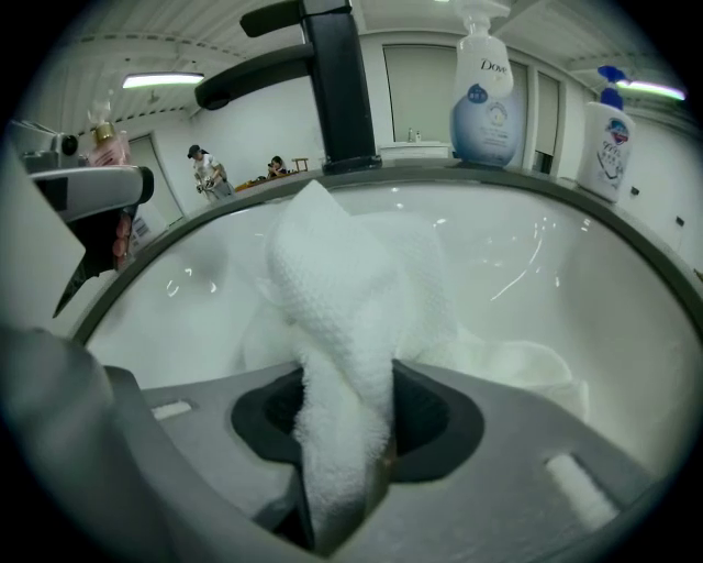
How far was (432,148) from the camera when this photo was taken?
1.878 meters

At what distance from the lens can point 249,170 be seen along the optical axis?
2733 mm

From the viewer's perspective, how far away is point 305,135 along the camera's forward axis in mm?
2298

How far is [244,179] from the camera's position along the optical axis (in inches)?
111.83
